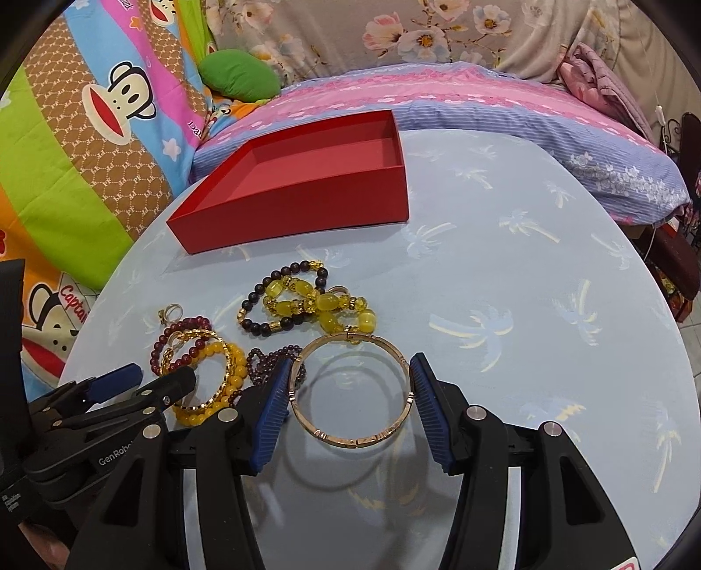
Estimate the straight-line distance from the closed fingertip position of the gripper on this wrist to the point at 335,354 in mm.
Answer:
28

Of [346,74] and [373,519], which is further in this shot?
[346,74]

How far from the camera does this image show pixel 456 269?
177mm

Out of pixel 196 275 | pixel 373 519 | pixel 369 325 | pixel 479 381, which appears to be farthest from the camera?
pixel 196 275

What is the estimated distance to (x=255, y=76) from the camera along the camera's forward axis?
0.710 metres

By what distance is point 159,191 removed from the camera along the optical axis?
15.72 inches

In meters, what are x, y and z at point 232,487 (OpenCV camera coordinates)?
(-0.027, 0.044, 0.046)

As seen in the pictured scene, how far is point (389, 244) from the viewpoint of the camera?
205 mm

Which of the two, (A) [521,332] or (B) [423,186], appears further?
(B) [423,186]

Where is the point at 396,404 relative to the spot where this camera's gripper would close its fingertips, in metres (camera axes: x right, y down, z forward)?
(0.022, 0.019, 0.000)

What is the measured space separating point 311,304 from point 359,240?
0.074 meters

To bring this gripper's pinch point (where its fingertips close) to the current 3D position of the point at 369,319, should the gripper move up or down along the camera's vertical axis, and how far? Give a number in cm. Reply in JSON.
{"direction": "up", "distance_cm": 2.2}

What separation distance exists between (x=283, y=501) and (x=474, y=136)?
47.0 cm

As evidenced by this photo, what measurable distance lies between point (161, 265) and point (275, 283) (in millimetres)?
192

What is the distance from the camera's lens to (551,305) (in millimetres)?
141

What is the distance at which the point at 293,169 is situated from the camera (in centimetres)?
34.8

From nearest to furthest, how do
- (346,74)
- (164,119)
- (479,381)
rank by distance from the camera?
(479,381) < (164,119) < (346,74)

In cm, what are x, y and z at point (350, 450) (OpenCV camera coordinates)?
(-0.1, 7.6, 11.9)

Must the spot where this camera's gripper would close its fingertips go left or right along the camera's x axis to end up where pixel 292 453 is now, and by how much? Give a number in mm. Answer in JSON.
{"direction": "left", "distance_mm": 32}

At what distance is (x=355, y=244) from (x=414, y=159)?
6.65 inches

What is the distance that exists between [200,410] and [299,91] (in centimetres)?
105.8

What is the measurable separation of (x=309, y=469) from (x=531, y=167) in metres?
0.371

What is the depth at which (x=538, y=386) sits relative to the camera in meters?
0.114

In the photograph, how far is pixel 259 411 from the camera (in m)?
0.078

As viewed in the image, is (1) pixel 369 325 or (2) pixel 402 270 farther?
(2) pixel 402 270

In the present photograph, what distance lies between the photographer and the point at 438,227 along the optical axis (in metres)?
0.208

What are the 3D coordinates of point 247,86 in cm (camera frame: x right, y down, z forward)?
(-37.1, -74.5, 70.3)
